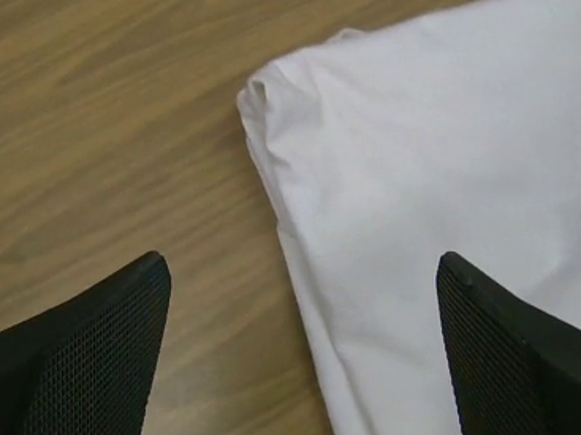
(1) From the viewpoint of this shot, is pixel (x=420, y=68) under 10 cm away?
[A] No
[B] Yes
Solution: [A]
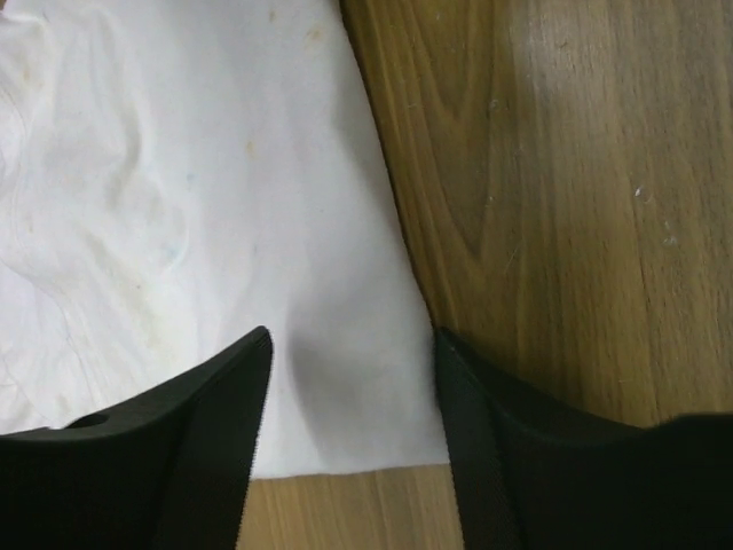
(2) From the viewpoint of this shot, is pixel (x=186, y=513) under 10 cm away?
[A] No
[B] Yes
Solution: [B]
